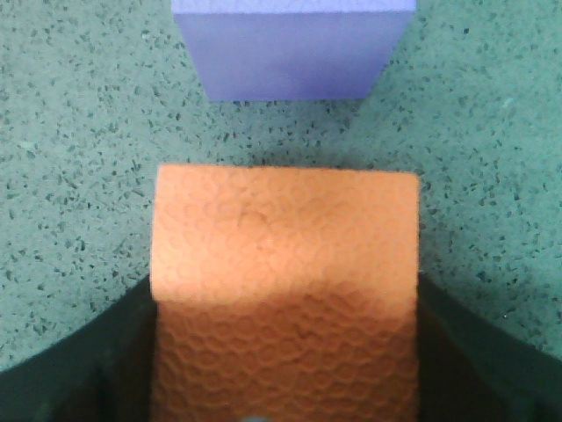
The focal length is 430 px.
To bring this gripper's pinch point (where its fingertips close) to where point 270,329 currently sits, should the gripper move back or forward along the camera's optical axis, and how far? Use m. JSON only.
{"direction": "back", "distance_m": 0.031}

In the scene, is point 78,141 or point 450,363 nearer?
point 450,363

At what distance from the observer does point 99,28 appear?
16.6cm

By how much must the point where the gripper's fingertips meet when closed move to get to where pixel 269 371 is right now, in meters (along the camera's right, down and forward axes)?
(-0.002, 0.001, -0.032)

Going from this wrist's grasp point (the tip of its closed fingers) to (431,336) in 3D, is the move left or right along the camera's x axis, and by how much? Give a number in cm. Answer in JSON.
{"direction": "right", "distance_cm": 2.6}

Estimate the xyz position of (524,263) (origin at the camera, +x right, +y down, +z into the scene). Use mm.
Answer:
(85, 25, 154)

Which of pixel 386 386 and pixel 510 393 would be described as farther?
pixel 386 386

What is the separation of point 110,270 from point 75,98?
2.56 inches

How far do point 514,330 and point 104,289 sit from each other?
0.141m

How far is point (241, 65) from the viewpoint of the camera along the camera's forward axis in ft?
0.423

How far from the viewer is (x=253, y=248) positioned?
0.292 ft

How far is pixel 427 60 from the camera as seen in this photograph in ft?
0.540

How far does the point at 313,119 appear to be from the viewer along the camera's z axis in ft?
0.526

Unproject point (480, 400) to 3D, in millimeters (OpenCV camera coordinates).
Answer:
(24, 25, 54)

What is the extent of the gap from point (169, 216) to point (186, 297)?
0.056 ft

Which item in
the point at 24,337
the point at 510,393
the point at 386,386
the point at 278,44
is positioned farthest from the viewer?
the point at 24,337

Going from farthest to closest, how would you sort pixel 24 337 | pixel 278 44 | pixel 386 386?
pixel 24 337, pixel 278 44, pixel 386 386

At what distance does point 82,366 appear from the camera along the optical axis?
67mm

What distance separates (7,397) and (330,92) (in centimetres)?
12.6

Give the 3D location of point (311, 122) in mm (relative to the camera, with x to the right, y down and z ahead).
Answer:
(11, -26, 160)

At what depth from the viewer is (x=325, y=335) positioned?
0.277 feet

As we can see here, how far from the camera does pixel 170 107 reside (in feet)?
0.529

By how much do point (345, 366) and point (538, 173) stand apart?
4.60 inches

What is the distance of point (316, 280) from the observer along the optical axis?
3.43 inches

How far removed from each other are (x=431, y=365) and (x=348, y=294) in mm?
24

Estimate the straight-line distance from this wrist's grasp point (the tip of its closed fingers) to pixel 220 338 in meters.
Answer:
0.034

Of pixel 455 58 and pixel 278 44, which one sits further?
pixel 455 58
